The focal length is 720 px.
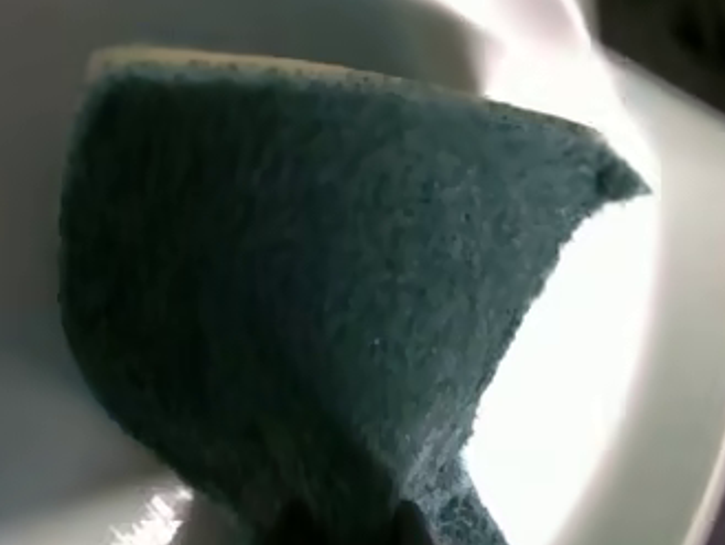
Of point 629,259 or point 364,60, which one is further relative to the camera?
point 629,259

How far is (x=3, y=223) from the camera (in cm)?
9.1

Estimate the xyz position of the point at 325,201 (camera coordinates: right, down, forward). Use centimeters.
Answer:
(-0.6, -1.1, 11.2)

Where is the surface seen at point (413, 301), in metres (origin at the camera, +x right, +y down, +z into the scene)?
(0.008, 0.005, 0.114)

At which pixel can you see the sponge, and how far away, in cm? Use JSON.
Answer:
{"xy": [325, 305], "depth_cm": 11.0}

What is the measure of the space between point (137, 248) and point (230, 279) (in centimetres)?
1.5

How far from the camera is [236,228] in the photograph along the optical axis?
0.112 m

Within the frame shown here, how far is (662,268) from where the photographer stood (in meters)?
0.142

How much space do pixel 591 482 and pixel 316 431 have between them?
6.6 cm

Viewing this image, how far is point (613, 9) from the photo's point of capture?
0.111 metres

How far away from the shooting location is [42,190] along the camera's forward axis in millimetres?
92

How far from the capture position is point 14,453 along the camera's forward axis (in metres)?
0.095

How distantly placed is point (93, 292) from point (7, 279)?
2.0 cm

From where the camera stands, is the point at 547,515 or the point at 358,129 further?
the point at 547,515

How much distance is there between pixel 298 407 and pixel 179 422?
0.068 ft

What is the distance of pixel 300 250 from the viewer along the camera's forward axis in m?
0.111

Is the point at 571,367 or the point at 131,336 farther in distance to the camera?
the point at 571,367

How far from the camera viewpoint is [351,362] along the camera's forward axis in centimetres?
11.0
